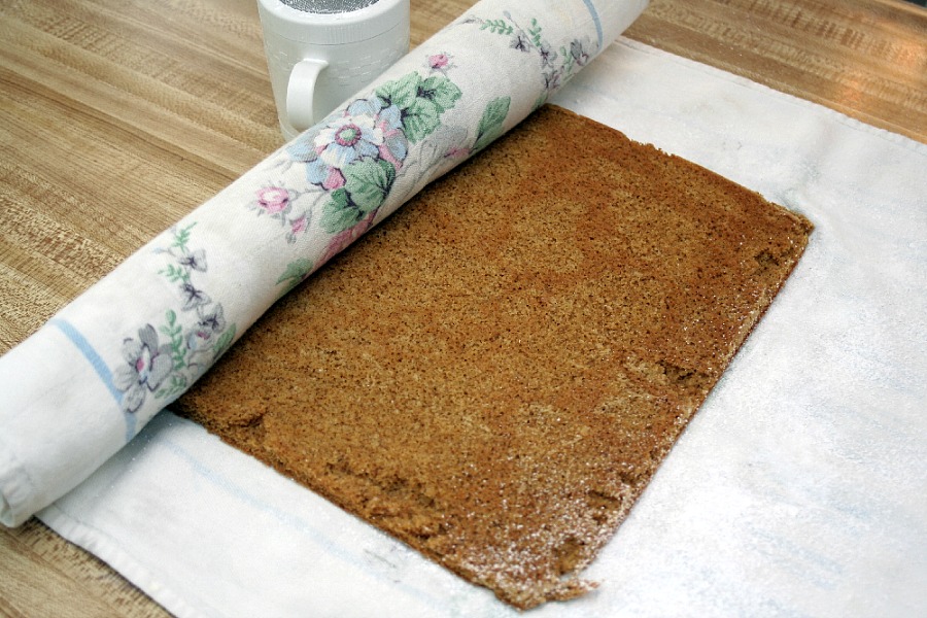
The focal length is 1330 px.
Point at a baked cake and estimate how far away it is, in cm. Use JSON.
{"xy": [512, 349], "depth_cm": 84.9}
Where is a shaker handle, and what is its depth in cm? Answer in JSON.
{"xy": [303, 92], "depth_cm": 90.2}
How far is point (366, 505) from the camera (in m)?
0.782
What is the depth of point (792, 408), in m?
0.839
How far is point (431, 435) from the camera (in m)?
0.807
